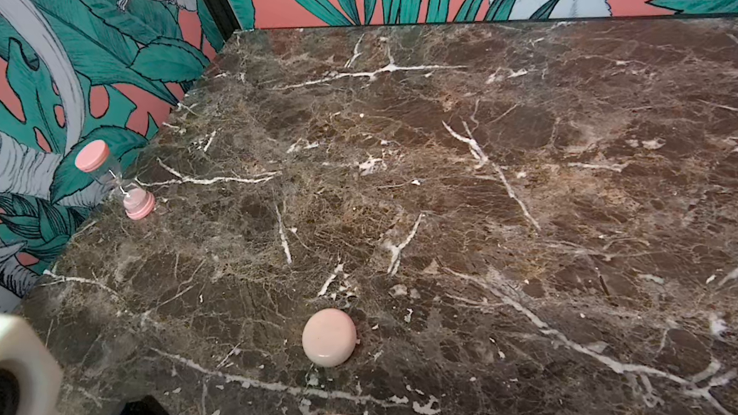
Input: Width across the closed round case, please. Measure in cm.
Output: The real width of the closed round case is roughly 5.0 cm.
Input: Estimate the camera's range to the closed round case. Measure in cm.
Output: Along the camera's viewing axis, the closed round case is 36.9 cm out.
